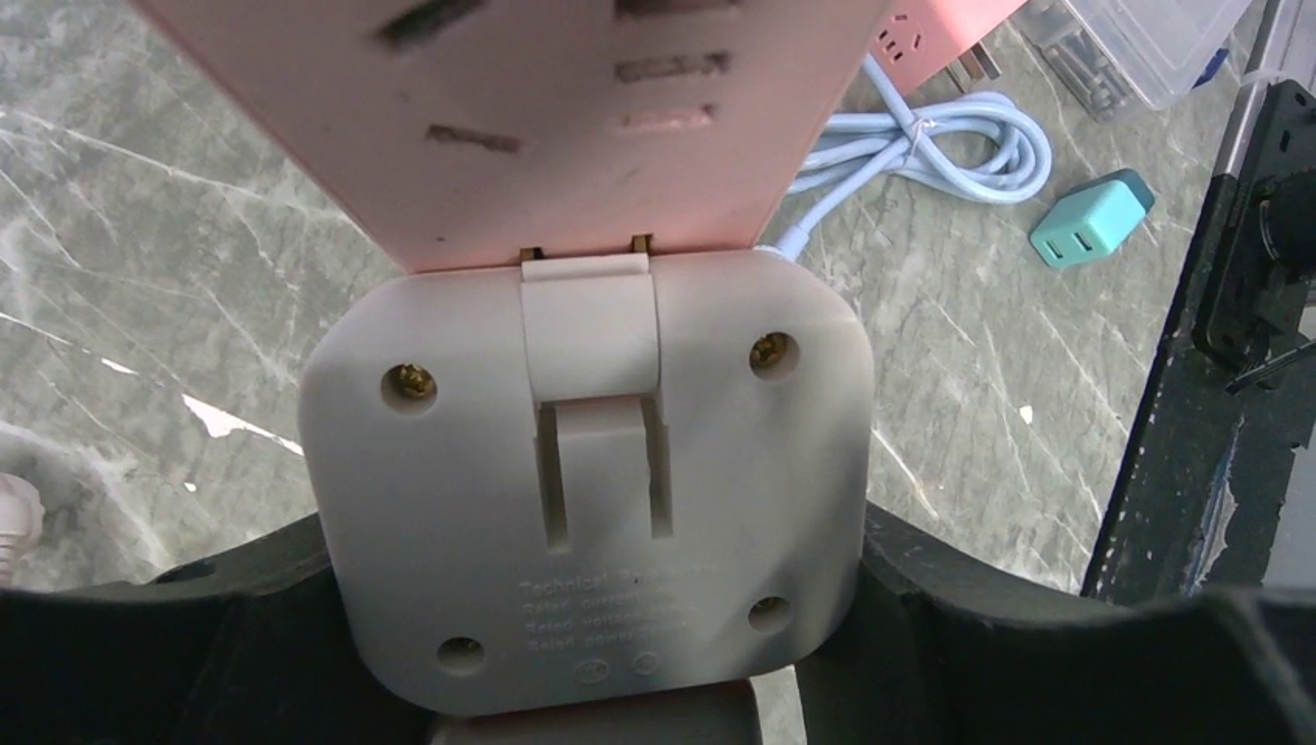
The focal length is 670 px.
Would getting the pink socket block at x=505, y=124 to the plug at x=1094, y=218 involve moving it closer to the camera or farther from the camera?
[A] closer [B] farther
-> [B] farther
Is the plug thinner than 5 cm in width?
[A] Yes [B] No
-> [A] Yes
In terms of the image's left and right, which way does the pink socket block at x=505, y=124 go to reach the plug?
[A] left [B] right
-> [B] right
